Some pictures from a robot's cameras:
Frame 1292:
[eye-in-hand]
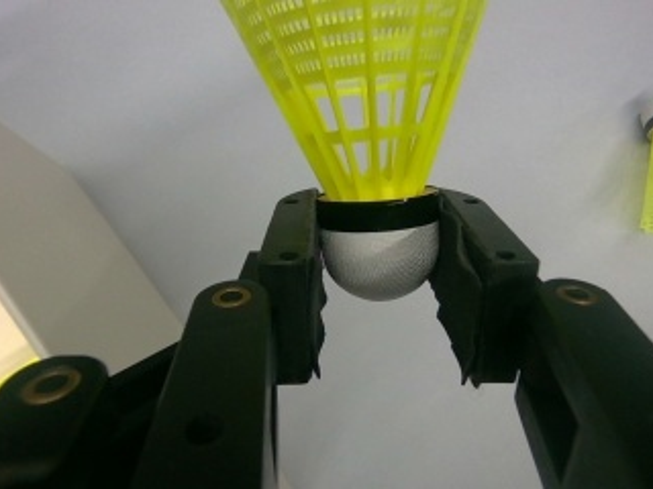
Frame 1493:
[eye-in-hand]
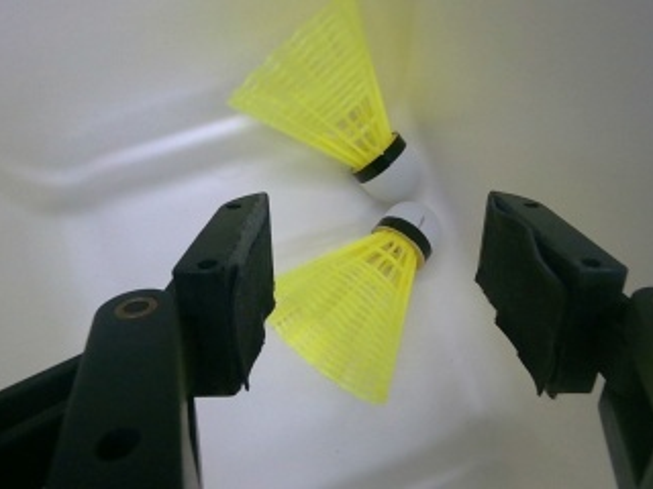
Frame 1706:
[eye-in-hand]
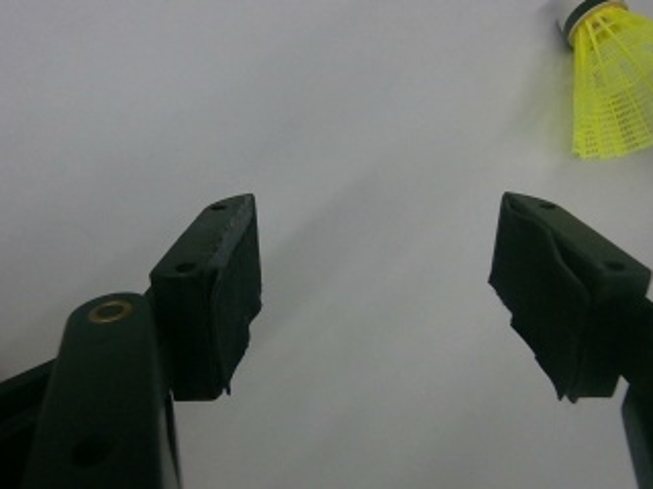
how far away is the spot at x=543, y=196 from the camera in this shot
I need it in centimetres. 20.7
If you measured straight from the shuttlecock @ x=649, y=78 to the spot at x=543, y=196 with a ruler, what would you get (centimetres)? 6.6
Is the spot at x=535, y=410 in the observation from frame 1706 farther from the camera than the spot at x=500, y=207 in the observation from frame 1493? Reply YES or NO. YES
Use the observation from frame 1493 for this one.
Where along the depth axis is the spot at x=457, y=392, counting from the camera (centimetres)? 20.2
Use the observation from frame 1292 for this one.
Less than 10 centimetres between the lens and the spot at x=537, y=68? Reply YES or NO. NO
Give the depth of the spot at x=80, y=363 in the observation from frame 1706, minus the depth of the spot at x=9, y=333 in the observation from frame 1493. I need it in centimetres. -13.2
